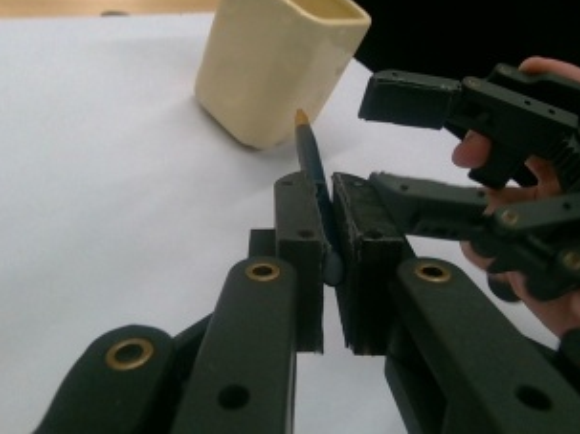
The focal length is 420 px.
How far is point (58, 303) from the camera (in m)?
0.186
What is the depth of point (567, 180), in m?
0.174
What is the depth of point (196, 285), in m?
0.221
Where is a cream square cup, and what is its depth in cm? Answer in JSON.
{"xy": [276, 56], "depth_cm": 26.1}
